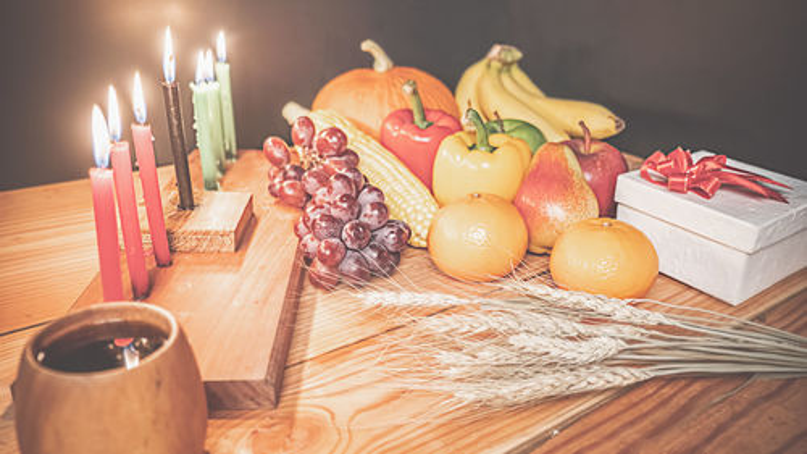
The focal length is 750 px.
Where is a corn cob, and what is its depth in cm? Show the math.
Location: (380, 172)
Endpoints: (289, 102), (430, 222)
Span in pixels = √((430 - 289)² + (222 - 102)²) = 185 px
Physical span ≈ 15.1 cm
Distance from the camera = focal length × physical span / span in pixels = 750 × 15.1 / 185 = 61.2 cm
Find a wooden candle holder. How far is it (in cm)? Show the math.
Location: (231, 283)
Endpoints: (238, 409), (241, 154)
Span in pixels = √((241 - 238)² + (409 - 154)²) = 255 px
Physical span ≈ 16.7 cm
Distance from the camera = focal length × physical span / span in pixels = 750 × 16.7 / 255 = 49.1 cm
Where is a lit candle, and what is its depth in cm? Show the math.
Location: (126, 201)
Endpoints: (110, 86), (141, 296)
Span in pixels = √((141 - 110)² + (296 - 86)²) = 212 px
Physical span ≈ 13.0 cm
Distance from the camera = focal length × physical span / span in pixels = 750 × 13.0 / 212 = 46.0 cm
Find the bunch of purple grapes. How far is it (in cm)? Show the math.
Location: (334, 207)
Endpoints: (292, 125), (373, 275)
Span in pixels = √((373 - 292)² + (275 - 125)²) = 170 px
Physical span ≈ 12.2 cm
Distance from the camera = focal length × physical span / span in pixels = 750 × 12.2 / 170 = 53.8 cm
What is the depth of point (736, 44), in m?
0.678
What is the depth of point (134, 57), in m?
0.749
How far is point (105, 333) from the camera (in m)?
0.353
